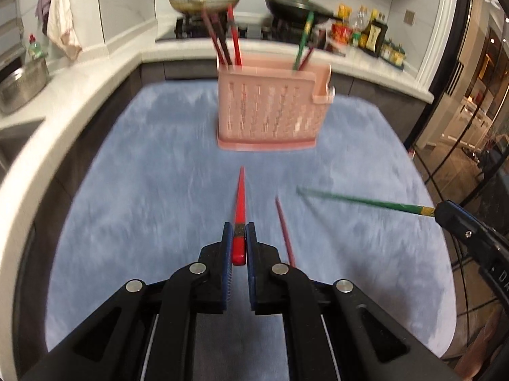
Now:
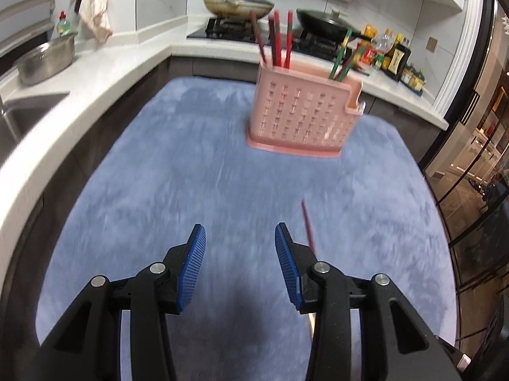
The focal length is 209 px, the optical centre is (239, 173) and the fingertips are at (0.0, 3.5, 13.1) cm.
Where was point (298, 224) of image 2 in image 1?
[272, 222]
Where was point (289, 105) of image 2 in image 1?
[252, 103]
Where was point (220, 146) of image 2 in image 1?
[191, 151]
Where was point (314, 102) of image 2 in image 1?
[278, 97]
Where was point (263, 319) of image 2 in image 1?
[243, 319]
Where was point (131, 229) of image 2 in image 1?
[114, 245]
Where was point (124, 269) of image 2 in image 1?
[112, 284]
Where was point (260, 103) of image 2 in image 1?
[223, 105]
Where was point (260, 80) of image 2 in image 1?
[219, 83]
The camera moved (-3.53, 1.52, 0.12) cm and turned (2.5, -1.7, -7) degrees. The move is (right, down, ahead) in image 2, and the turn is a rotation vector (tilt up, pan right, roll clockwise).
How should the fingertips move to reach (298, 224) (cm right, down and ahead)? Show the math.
In image 1: (272, 222)
Lens distortion: too large to triangulate
Estimated depth ≈ 26.8 cm
Right of the camera ≈ 8.0 cm
Down from the camera ≈ 6.8 cm
Offset = (right, down, depth) - fingertips = (8.0, 6.8, 26.8) - (0.0, 3.5, 13.1) = (8.0, 3.3, 13.7) cm
Would the fingertips close on that exact spot? no
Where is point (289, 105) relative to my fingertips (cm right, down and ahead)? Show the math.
In image 1: (252, 103)
Lens distortion: too large to triangulate
Estimated depth ≈ 29.0 cm
Right of the camera ≈ 7.5 cm
Down from the camera ≈ -10.2 cm
Offset = (right, down, depth) - fingertips = (7.5, -10.2, 29.0) - (0.0, 3.5, 13.1) = (7.5, -13.7, 15.9) cm
Would the fingertips close on that exact spot? no
